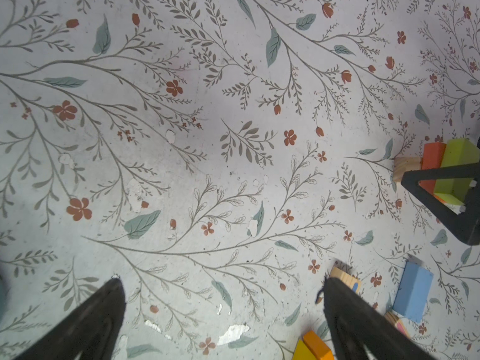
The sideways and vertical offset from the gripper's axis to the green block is 24.4cm right and 0.5cm up.
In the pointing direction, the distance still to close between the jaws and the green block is 13.7cm.
